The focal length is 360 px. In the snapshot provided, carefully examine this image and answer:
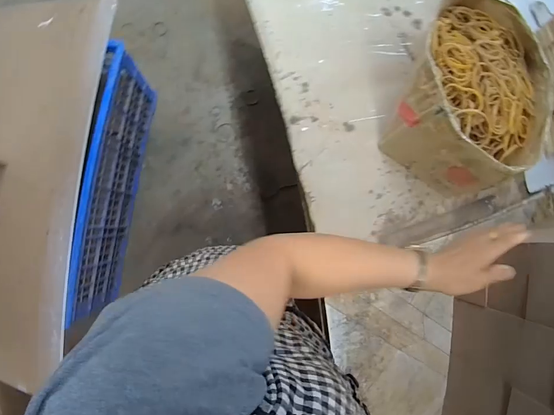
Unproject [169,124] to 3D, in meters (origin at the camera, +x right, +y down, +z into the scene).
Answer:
(-0.402, -0.314, 1.285)

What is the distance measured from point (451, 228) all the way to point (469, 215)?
48mm

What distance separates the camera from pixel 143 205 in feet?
4.185

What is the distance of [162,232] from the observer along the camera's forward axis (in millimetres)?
1281

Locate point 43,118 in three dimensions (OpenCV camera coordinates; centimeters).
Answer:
(-63.9, -24.1, 82.0)

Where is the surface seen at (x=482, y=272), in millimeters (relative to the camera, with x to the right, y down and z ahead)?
(257, 84, 387)

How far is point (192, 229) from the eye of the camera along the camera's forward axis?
1.280 metres

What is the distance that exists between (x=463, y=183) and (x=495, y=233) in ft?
0.630

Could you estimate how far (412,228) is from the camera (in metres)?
0.636

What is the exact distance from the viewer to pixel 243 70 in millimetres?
1326

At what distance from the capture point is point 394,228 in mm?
632

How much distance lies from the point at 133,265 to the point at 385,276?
44.52 inches

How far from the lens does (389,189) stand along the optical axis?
63.3 centimetres

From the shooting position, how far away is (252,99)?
131.5 centimetres

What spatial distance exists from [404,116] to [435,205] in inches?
8.64

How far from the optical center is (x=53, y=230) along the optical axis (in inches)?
31.29
